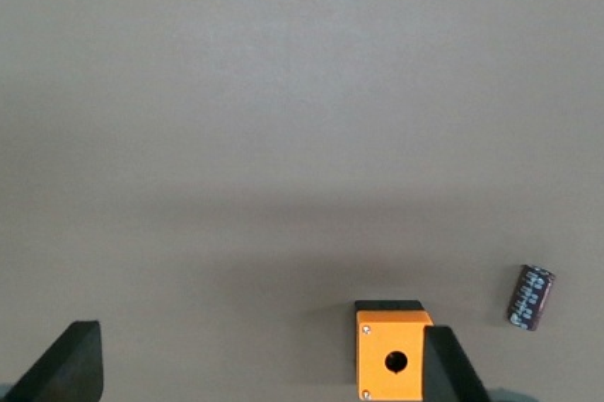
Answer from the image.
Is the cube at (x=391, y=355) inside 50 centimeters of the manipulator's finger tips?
yes
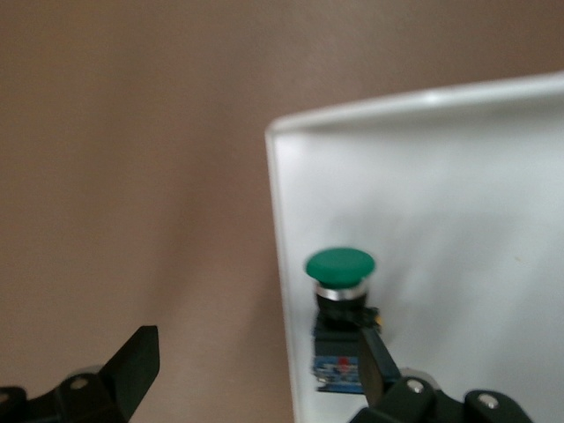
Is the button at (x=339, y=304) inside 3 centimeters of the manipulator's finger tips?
no
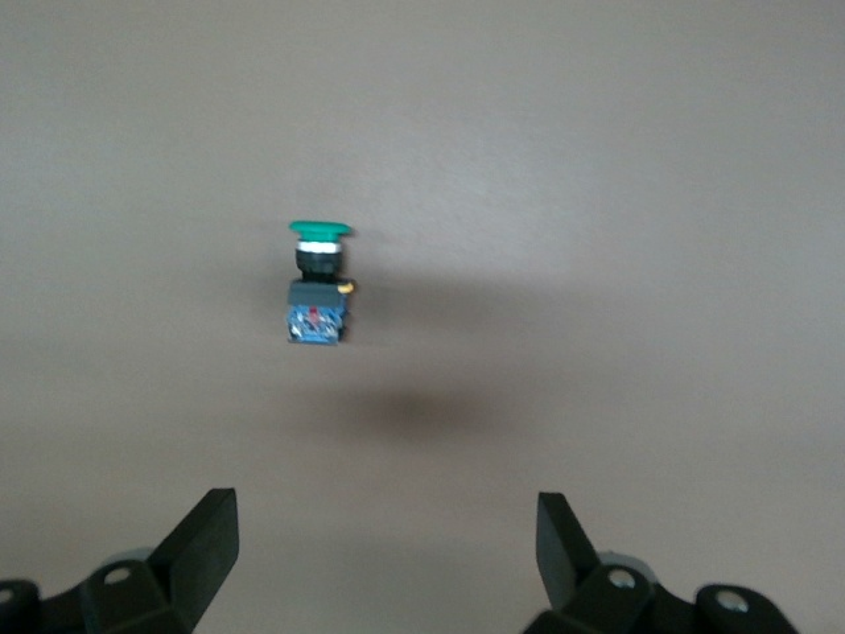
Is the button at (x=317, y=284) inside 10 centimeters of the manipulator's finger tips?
no
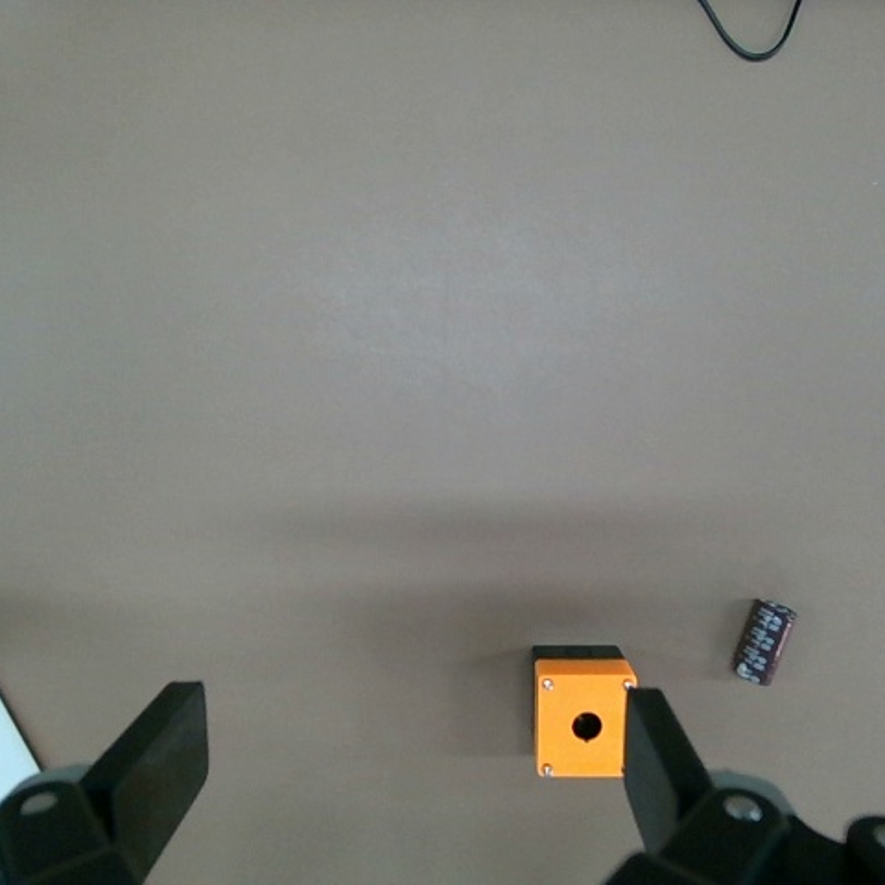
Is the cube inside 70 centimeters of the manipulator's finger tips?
yes
